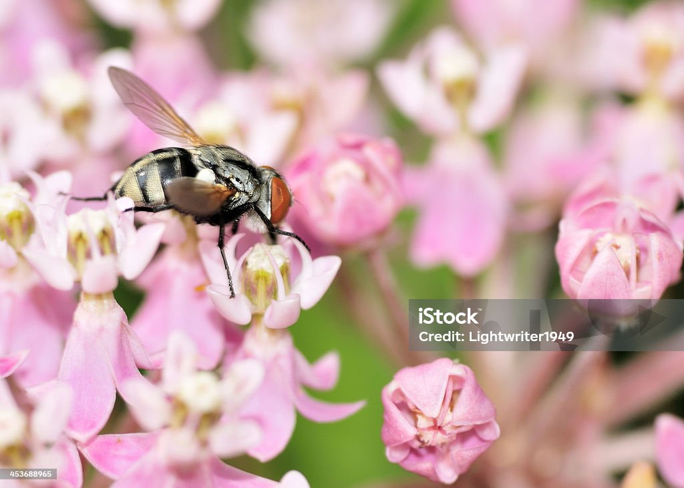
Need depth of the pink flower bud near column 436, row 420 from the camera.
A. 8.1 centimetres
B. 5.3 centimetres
B. 5.3 centimetres
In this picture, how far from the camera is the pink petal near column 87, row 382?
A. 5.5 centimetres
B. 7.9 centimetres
A. 5.5 centimetres
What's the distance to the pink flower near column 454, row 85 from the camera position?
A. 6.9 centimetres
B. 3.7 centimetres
A. 6.9 centimetres
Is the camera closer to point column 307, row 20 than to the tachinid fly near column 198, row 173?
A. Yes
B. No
B. No
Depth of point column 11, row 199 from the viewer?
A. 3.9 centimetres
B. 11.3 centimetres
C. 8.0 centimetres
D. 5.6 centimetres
D. 5.6 centimetres
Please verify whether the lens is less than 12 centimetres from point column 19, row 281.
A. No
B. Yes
B. Yes
